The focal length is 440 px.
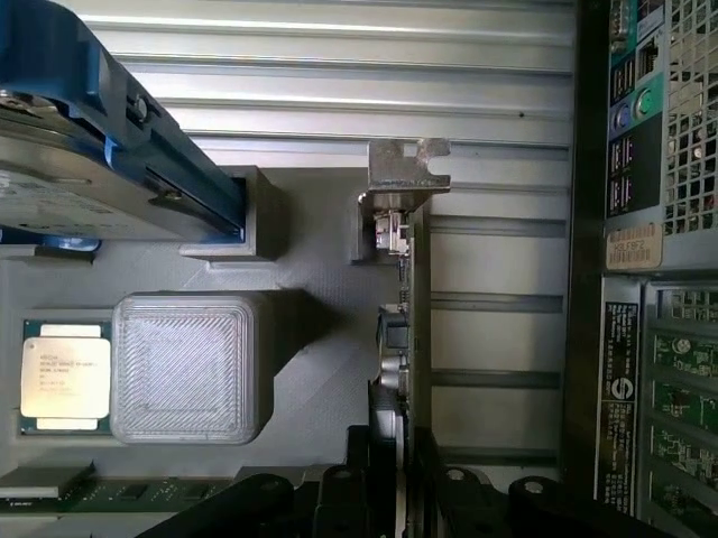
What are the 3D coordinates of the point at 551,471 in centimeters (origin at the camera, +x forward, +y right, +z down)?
(22.6, 10.0, 10.2)

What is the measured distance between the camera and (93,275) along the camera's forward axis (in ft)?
0.729

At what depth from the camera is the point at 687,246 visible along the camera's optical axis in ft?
0.513

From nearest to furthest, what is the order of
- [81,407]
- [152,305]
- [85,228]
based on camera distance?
[152,305] → [85,228] → [81,407]

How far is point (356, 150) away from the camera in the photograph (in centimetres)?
23.2

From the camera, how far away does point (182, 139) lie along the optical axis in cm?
12.4

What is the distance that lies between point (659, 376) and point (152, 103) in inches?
9.06

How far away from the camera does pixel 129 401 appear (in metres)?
0.081

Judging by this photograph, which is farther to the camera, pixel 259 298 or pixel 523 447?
pixel 523 447

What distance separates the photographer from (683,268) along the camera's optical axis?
15.8cm

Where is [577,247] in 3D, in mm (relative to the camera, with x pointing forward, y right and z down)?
(212, 106, -13)

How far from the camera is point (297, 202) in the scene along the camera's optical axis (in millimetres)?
226

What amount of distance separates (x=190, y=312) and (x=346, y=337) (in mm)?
146

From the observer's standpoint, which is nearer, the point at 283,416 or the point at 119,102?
the point at 119,102

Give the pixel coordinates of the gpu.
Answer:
(417, 325)

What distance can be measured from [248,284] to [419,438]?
4.94 inches

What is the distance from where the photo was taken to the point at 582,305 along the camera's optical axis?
0.210 meters

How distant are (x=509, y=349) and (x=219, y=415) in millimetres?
182
